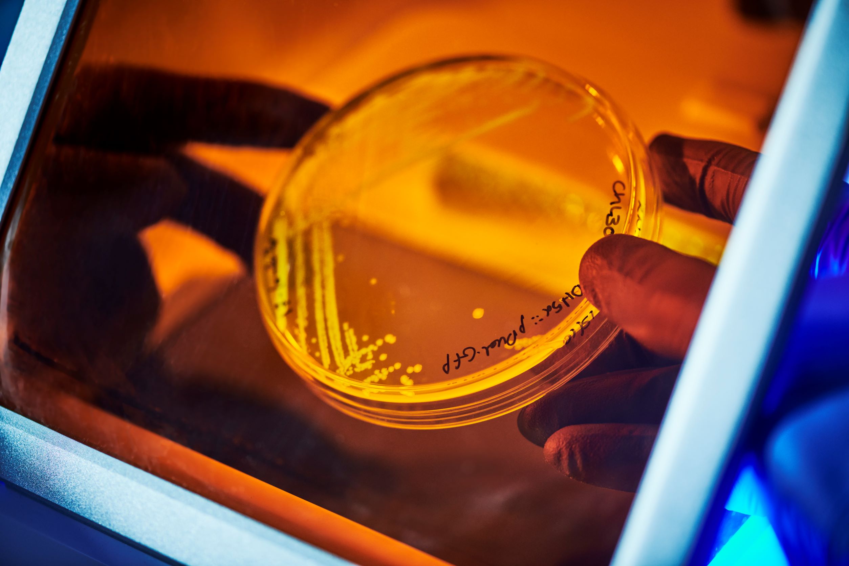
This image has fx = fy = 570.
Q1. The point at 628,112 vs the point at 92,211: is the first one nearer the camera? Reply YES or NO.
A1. YES.

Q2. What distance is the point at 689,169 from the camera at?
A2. 11.3 cm.

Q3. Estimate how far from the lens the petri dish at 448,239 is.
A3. 12.8 cm.

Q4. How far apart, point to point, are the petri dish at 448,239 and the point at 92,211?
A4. 9.4 cm.

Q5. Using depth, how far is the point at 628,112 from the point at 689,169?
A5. 1.7 cm.

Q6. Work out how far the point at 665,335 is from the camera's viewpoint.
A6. 10.9 cm.

